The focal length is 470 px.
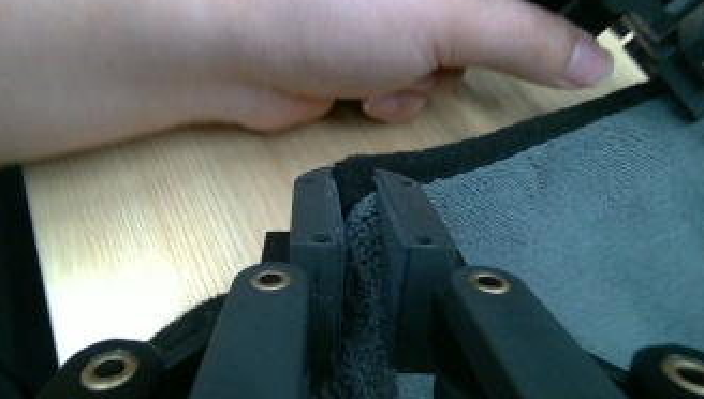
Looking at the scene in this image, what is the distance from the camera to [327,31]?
136 mm

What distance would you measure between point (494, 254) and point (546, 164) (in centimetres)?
4.1

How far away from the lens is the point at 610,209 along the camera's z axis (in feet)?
0.560

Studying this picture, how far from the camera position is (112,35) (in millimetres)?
125

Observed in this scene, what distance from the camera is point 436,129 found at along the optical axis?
0.671 feet

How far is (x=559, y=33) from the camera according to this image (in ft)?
0.492

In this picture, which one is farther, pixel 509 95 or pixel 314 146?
pixel 509 95

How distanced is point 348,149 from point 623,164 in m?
0.101

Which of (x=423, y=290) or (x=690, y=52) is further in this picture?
(x=690, y=52)

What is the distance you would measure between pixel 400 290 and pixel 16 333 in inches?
6.91

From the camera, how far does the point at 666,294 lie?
16.2cm

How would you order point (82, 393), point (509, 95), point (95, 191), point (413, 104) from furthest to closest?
1. point (509, 95)
2. point (413, 104)
3. point (95, 191)
4. point (82, 393)

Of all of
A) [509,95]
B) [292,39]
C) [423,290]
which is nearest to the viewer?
[423,290]

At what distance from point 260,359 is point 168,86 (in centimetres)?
11.5

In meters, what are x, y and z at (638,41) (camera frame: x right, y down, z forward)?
(0.108, -0.060, 0.184)

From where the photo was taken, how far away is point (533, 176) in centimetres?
16.6

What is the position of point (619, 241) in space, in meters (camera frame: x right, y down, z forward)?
(0.092, 0.014, 0.168)

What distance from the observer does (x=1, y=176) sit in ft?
0.679

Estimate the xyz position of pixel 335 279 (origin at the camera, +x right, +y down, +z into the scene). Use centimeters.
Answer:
(-0.3, 1.4, 8.1)

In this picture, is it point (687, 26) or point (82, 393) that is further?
point (687, 26)

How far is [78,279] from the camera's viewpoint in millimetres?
141
